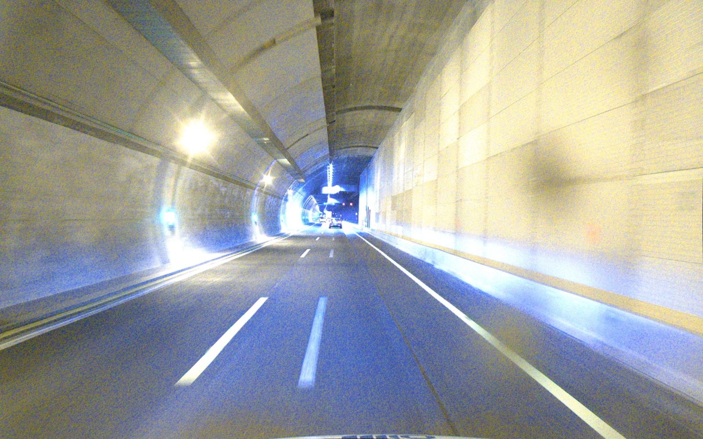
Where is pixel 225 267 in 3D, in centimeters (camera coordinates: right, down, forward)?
(-403, 151, 1805)

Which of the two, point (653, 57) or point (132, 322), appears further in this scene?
point (132, 322)

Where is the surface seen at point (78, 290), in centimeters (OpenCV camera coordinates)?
(-540, 138, 1145)

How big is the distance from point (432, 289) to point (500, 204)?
3128 mm

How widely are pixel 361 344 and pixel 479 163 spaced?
10.8 m

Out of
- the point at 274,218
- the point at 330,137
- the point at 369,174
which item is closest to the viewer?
the point at 330,137

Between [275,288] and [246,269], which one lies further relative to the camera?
[246,269]

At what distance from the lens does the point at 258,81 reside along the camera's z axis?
2036cm

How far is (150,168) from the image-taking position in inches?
652

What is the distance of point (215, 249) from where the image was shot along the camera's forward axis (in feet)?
80.7

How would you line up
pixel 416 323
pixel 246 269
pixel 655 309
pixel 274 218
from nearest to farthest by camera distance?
pixel 655 309, pixel 416 323, pixel 246 269, pixel 274 218

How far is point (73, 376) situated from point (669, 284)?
6696 millimetres

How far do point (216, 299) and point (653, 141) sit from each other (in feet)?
25.3

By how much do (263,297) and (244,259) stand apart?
34.7ft

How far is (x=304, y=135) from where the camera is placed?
3723 centimetres

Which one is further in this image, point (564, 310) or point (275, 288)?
point (275, 288)

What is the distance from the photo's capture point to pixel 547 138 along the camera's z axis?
451 inches

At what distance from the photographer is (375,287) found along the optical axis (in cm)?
1336

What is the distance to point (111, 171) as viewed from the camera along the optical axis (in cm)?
1392

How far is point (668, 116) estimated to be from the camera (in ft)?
23.8

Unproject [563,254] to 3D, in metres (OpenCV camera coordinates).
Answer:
(3.64, 0.65, 10.46)

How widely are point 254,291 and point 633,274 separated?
7483mm

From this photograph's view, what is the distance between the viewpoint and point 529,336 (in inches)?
312
